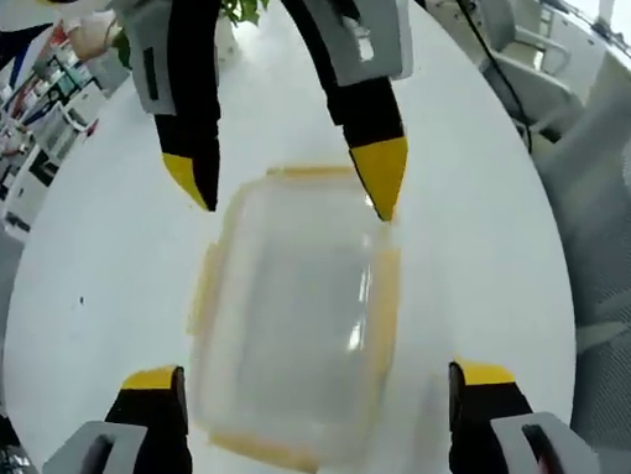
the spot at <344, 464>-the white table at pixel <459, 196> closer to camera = the spot at <344, 464>
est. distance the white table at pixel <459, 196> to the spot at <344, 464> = 253 mm
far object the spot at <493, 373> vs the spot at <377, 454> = the spot at <377, 454>
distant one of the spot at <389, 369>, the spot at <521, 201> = the spot at <521, 201>
